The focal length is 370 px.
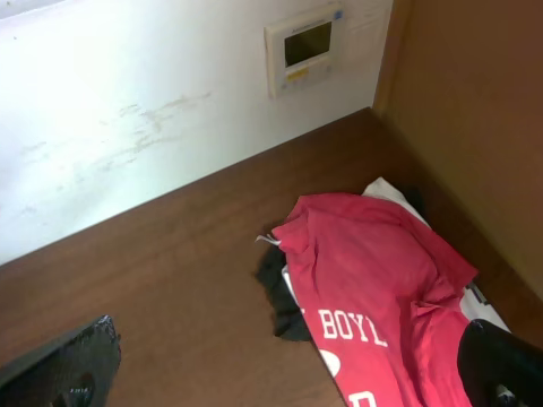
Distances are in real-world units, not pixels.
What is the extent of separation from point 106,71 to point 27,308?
1.324 ft

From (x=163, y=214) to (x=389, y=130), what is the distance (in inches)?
18.77

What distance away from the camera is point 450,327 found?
51.5 cm

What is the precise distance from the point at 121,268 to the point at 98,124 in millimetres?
244

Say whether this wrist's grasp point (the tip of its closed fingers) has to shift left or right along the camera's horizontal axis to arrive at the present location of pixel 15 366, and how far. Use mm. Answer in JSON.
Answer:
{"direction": "left", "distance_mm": 50}

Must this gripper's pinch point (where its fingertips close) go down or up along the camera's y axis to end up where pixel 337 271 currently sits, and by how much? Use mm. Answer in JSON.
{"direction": "down", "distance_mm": 73}

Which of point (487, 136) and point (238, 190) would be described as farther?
point (238, 190)

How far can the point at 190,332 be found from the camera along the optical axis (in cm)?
56.2

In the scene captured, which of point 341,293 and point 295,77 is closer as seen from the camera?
point 341,293

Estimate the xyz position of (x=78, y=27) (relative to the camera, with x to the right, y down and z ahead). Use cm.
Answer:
(-20.7, -18.9, 40.0)

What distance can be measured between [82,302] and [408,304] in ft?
1.674

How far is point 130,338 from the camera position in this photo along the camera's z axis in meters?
0.563

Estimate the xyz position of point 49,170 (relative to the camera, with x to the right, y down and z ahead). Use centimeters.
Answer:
(-31.4, -4.7, 52.9)

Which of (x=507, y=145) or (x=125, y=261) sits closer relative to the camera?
(x=507, y=145)

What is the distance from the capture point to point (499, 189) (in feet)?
1.853

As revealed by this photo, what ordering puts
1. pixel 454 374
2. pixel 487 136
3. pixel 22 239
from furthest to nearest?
pixel 22 239, pixel 487 136, pixel 454 374

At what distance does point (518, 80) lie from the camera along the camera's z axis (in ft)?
1.537

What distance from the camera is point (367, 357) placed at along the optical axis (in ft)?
1.669

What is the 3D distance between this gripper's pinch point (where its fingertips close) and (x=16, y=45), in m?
0.442

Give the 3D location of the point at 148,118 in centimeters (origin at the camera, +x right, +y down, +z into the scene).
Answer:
(-17.8, -12.4, 54.0)

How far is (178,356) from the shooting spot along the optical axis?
0.546m

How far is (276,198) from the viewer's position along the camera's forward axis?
676 mm

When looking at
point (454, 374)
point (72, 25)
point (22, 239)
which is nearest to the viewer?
point (72, 25)

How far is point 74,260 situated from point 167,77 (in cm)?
35.6

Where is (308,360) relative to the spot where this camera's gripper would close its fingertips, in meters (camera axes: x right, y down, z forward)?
(0.050, 0.194, 0.438)

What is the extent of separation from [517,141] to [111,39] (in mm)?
549

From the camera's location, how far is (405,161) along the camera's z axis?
70.5cm
